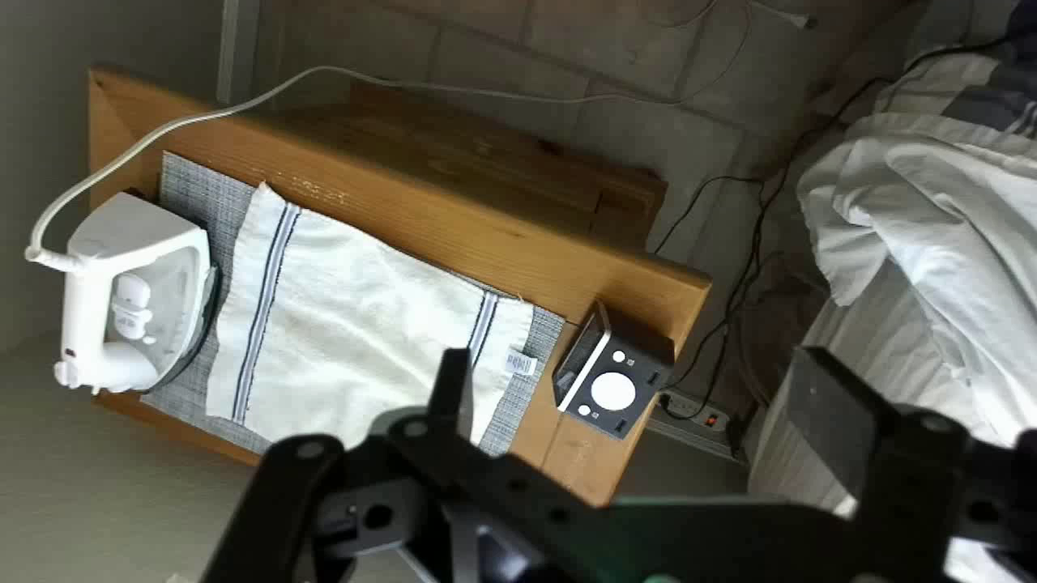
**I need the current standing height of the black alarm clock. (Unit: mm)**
69 mm

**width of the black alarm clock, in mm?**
90 mm

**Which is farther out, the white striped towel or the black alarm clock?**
The white striped towel

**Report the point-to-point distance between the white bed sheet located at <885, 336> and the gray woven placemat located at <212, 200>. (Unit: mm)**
765 mm

